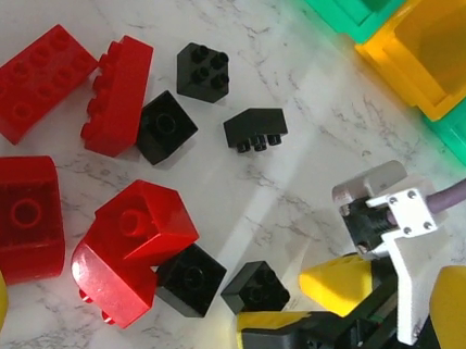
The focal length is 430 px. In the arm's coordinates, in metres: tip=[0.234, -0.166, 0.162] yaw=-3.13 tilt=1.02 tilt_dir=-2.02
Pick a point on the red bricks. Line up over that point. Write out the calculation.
Red bricks: at (30, 84)
Going straight down, the gripper lands at: (40, 295)
Offset right in the image ≈ -0.025 m
Offset up in the image ≈ 0.102 m
Image right, in the arm's axes = (cos(yaw), sin(yaw)) = (cos(-3.13), sin(-3.13)) = (-1.000, -0.012)
Image up, in the arm's axes = (-sin(yaw), cos(yaw)) = (0.012, -1.000)
Move = offset right · image right + offset up · image up = -0.025 · (-1.000, -0.012) + 0.102 · (0.012, -1.000) = (0.026, -0.102) m
Target = tip + move = (0.234, -0.166) + (0.026, -0.102) = (0.260, -0.268) m
Distance to move = √(0.026² + (-0.102)²) = 0.105 m
Lined up already (within 0.02 m)? 0.105 ≥ 0.02, so no
